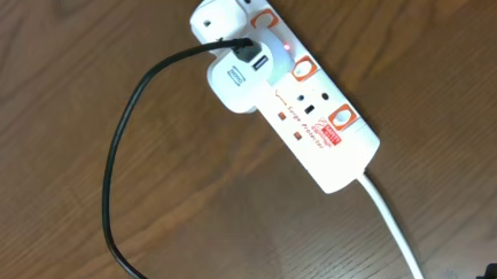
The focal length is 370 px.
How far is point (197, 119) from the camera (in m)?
0.370
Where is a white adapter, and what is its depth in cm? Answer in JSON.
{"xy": [266, 77], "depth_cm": 29.7}
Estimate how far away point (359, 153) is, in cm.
31.8
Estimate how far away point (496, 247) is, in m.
0.327
